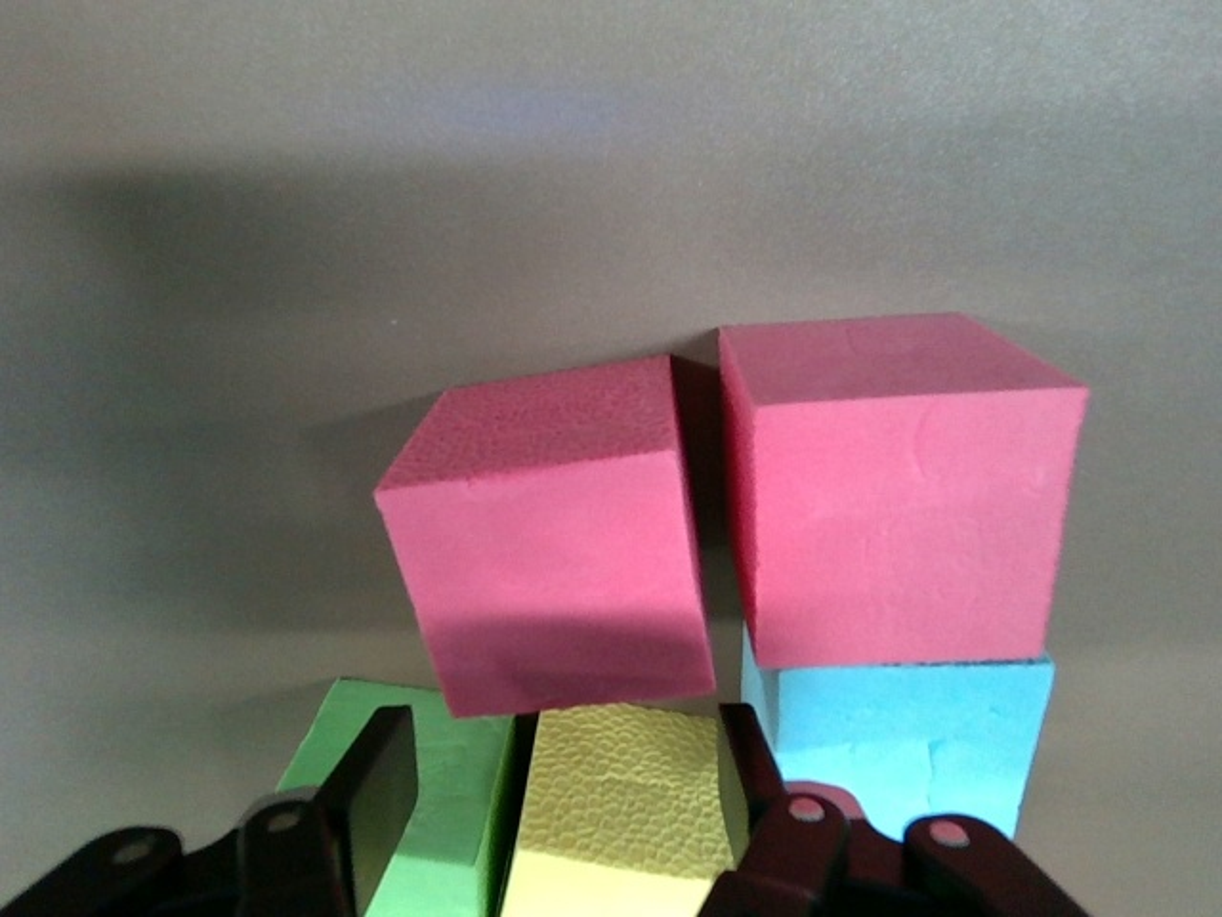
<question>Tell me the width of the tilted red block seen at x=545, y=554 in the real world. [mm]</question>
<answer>58 mm</answer>
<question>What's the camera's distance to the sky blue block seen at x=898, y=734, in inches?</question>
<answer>6.5 in</answer>
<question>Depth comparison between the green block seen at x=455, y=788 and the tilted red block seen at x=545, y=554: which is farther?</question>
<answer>the green block</answer>
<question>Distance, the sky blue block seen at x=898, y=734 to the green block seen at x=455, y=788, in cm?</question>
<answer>12.1 cm</answer>
